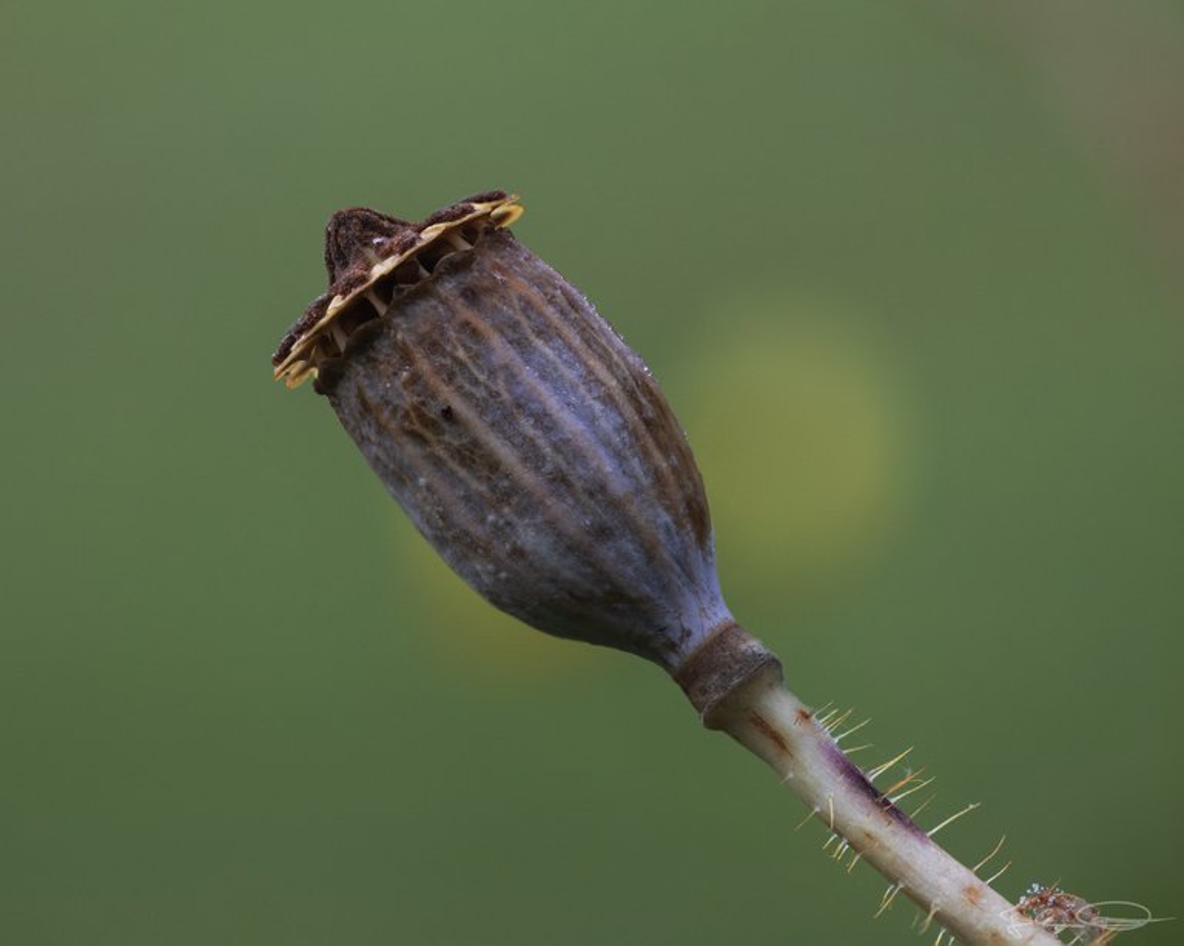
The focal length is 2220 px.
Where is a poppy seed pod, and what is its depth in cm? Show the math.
Pixel: (518, 436)
Edges: (333, 219), (731, 686)
Apparent size = √((731 - 333)² + (686 - 219)²) = 614 px
True size ≈ 1.9 cm
Depth = focal length × true size / apparent size = 2220 × 1.9 / 614 = 6.9 cm
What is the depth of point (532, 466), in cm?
6.8
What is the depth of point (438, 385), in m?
0.068
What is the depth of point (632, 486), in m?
0.068
